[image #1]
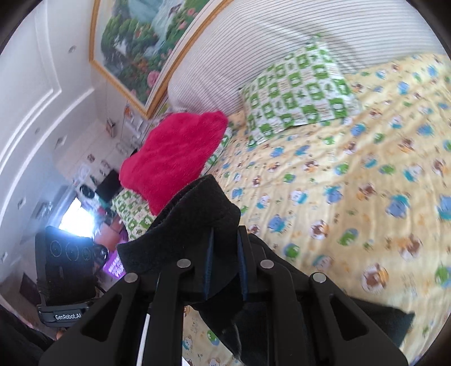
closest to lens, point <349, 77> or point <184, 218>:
point <184, 218>
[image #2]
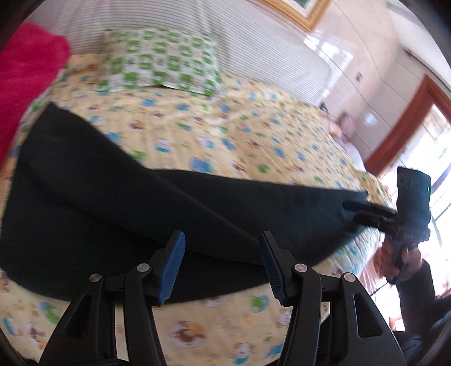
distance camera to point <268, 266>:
3.6 in
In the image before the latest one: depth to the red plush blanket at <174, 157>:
22.2 in
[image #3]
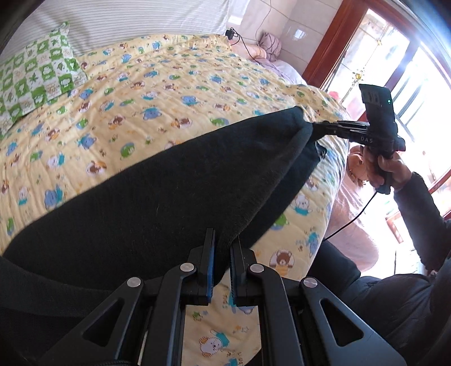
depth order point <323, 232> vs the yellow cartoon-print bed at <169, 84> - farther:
the yellow cartoon-print bed at <169, 84>
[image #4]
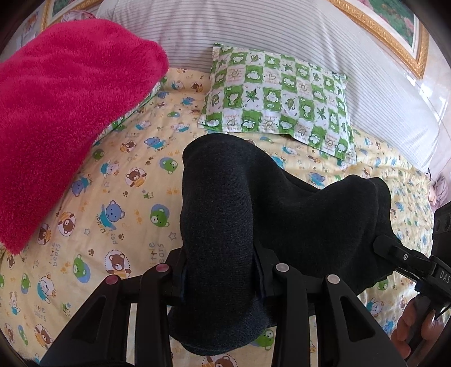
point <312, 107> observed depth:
11.1 in
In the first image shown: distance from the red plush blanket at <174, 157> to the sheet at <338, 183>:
19.2 in
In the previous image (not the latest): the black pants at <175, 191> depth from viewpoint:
6.1 in
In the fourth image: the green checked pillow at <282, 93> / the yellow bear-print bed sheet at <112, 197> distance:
12.9 in
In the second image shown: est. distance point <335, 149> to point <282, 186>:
20.2 in
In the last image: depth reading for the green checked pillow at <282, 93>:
11.0 in
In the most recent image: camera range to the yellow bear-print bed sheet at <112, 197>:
7.3 in
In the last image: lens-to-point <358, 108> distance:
13.7 in
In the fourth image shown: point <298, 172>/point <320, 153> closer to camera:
point <298, 172>
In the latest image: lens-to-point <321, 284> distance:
2.7 in
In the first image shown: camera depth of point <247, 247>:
3.6 in
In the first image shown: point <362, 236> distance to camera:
5.9 in
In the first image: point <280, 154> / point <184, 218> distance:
12.6 in
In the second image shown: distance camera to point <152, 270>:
2.9 in
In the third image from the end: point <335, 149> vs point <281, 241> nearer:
point <281, 241>
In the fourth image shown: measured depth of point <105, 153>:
9.1 in
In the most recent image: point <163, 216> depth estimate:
7.3 in
